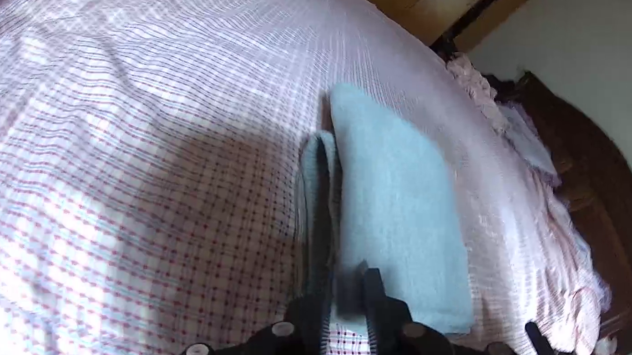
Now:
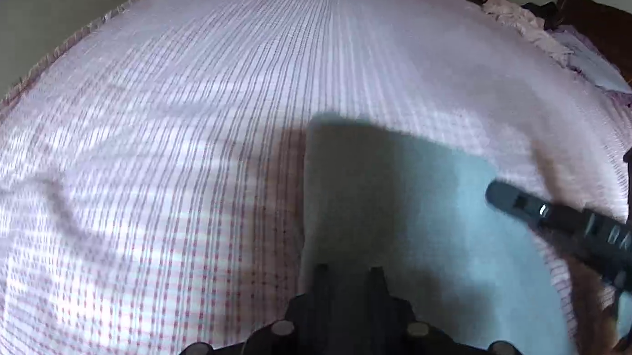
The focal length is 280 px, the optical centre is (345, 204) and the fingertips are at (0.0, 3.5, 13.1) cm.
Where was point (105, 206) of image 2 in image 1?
[164, 79]
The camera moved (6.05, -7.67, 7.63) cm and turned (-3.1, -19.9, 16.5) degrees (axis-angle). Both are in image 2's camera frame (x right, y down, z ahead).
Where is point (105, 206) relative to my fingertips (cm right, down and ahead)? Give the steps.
Match in image 1: (164, 79)
Lens distortion: too large to triangulate
Depth ≈ 14.4 cm
Right of the camera ≈ -16.9 cm
Down from the camera ≈ 0.1 cm
Offset = (right, down, depth) − fingertips = (-16.9, 0.1, 14.4) − (0.0, 3.5, 13.1) = (-16.9, -3.4, 1.3) cm
Between the fingers? no
